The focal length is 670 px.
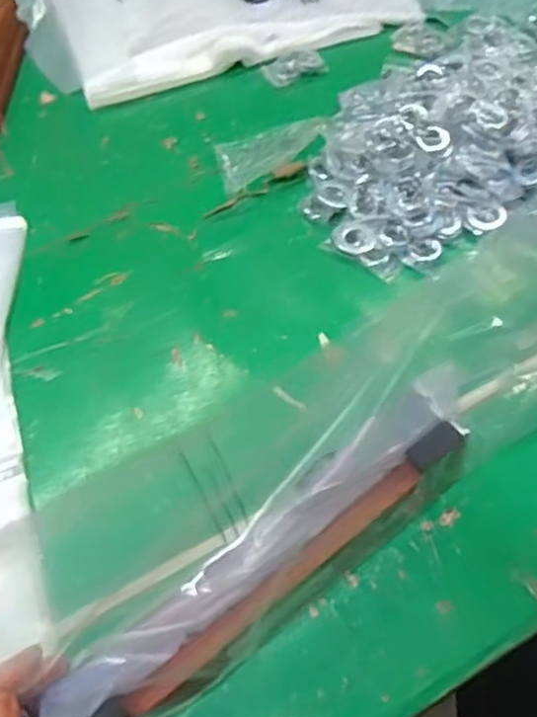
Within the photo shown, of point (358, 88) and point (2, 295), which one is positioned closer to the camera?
point (2, 295)

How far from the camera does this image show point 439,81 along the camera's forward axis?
0.652 metres

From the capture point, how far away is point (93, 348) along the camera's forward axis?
560 millimetres

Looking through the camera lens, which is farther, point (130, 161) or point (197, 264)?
point (130, 161)

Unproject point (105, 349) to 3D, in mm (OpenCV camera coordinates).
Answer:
(-135, -8, 559)

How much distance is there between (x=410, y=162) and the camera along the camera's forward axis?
1.934 feet

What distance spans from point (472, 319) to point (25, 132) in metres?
0.490

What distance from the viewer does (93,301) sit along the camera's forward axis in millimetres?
582

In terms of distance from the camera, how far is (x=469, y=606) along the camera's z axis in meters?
0.434

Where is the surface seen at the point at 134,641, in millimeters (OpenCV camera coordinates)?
(-76, 161, 384)

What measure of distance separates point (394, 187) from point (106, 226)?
0.877 ft

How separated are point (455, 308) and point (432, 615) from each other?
24.0cm

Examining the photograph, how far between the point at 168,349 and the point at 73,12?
0.479 meters

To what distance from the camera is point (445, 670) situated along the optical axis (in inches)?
16.28

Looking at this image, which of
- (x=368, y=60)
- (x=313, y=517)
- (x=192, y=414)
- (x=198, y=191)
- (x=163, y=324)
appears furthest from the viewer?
(x=368, y=60)

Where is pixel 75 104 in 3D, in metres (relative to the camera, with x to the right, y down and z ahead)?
(-0.203, -0.268, 0.715)

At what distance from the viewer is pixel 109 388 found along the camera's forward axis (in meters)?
0.539

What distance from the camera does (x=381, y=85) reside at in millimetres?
675

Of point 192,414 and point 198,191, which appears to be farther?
point 198,191

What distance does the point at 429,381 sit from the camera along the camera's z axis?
0.427 m

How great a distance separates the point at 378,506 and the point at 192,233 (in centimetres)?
32.0

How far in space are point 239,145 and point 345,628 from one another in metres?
0.452

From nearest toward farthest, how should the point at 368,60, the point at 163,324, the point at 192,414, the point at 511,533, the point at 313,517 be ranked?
the point at 313,517 < the point at 511,533 < the point at 192,414 < the point at 163,324 < the point at 368,60
